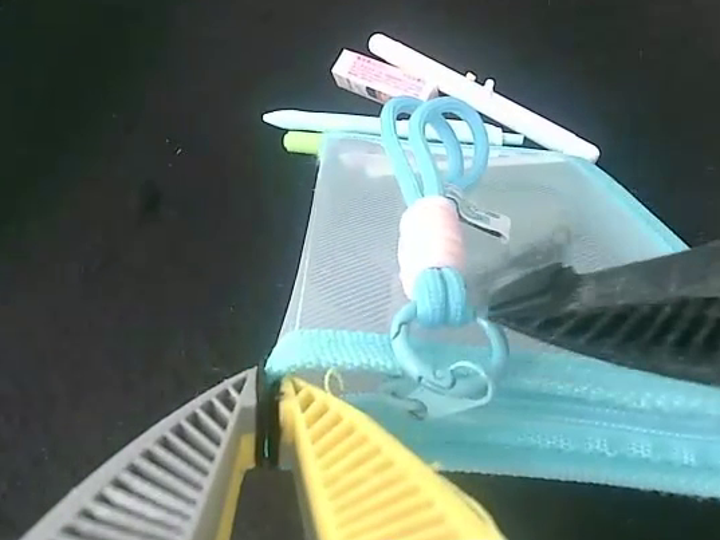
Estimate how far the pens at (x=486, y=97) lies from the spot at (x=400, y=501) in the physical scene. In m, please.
0.278 meters
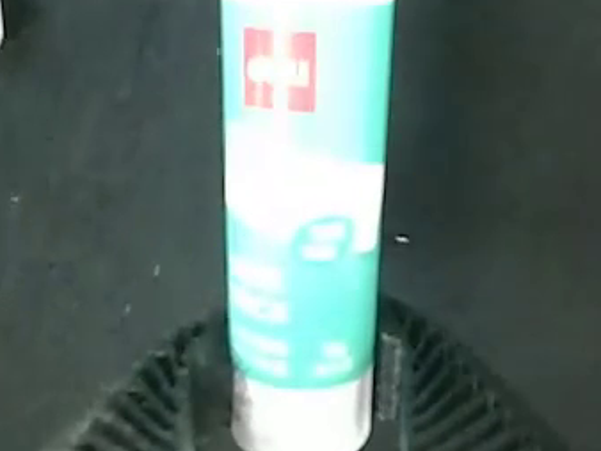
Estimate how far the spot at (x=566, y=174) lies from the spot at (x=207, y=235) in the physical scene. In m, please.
0.068 meters
